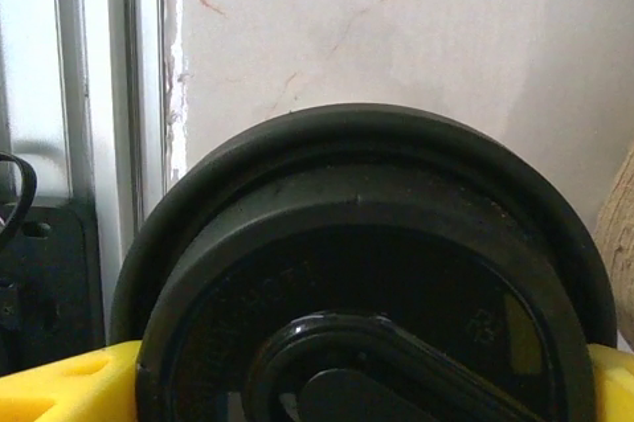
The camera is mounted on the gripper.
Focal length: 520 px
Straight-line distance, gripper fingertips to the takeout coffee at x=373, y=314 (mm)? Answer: around 22mm
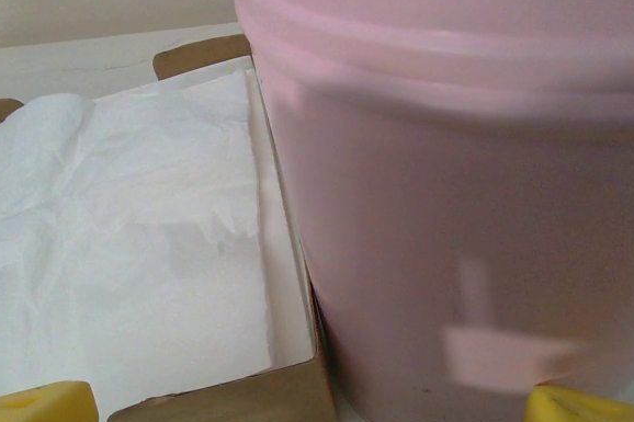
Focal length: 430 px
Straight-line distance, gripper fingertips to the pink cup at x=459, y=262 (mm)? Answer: around 48mm
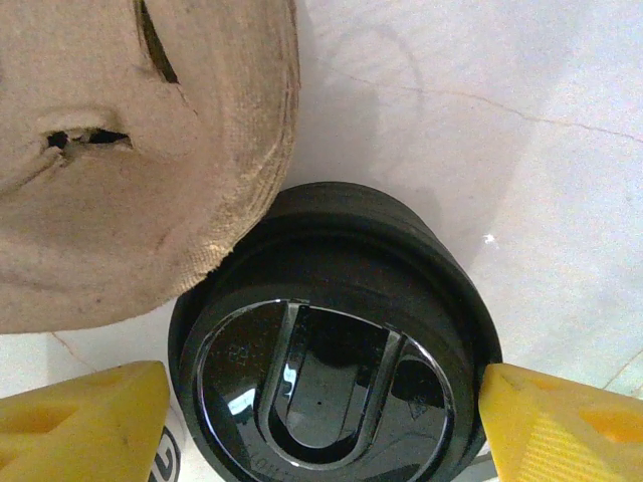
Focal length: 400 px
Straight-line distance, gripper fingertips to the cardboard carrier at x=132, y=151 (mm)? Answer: around 71mm
